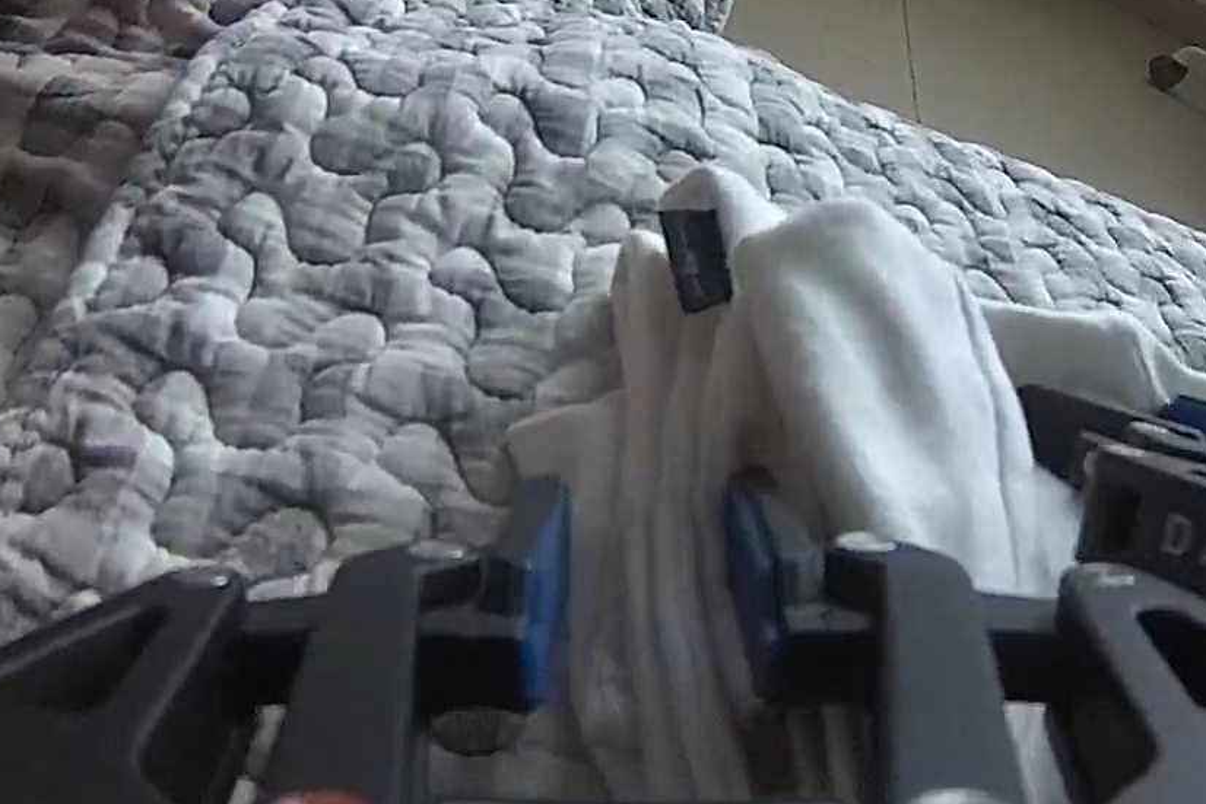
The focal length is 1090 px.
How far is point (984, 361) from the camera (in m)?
0.170
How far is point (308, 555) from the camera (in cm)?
16.7
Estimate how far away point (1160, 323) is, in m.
0.310
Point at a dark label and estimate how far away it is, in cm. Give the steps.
Position in the image: (698, 256)
Endpoints: (686, 206), (710, 310)
Size in the image = sqrt((710 - 686)^2 + (310 - 206)^2) = 107 px
Actual size ≈ 1.7 cm
Distance = focal length * actual size / size in the image = 1090 * 1.7 / 107 = 17.3 cm
